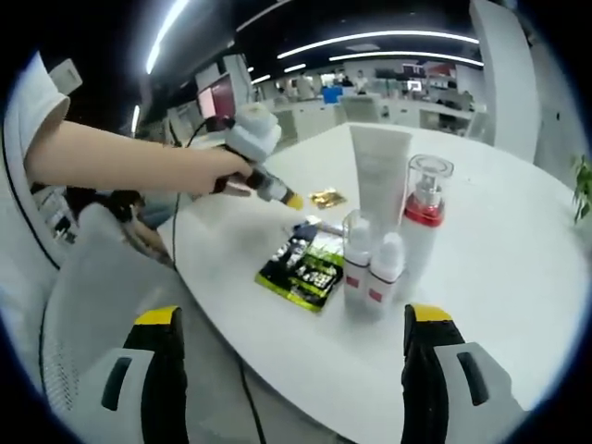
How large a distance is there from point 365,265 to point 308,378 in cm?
13.6

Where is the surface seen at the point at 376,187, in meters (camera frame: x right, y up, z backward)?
(0.081, 0.034, -0.175)

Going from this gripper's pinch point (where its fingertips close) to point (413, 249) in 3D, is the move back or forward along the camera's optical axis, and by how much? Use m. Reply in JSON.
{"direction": "forward", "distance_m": 0.030}

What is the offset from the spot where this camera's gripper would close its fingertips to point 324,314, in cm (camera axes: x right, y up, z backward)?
(2.7, -5.8, -9.2)

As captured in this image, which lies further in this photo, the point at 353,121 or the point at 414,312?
the point at 353,121

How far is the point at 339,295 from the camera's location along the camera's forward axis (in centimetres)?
23.7

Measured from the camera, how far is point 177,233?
1.493 ft

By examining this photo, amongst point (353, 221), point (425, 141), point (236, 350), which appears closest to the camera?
point (353, 221)

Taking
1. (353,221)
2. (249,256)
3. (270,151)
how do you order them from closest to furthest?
(353,221)
(270,151)
(249,256)

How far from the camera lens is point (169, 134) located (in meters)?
1.213

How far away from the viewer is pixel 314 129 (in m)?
2.630

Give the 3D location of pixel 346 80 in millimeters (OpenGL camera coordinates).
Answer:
(1295, 3442, -3716)

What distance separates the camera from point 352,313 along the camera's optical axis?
212 millimetres

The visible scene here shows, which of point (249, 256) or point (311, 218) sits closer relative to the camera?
point (249, 256)

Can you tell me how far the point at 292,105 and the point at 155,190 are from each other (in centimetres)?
341.4

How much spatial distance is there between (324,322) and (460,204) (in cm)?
37.0

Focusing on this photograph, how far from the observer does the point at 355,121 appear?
1.813 meters

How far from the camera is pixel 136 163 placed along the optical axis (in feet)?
0.573

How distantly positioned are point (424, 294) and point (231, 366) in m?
0.261

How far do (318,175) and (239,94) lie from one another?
40.3cm

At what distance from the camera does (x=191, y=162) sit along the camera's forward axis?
0.219m

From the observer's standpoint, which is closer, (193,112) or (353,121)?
(353,121)

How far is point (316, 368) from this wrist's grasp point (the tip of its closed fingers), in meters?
0.110

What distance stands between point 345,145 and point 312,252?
1.846ft

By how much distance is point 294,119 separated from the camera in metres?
2.810

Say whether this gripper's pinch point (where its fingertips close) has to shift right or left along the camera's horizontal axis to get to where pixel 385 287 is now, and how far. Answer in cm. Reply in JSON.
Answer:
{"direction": "right", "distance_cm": 7.1}

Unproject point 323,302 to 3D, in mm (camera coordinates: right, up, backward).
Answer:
(38, -101, -230)
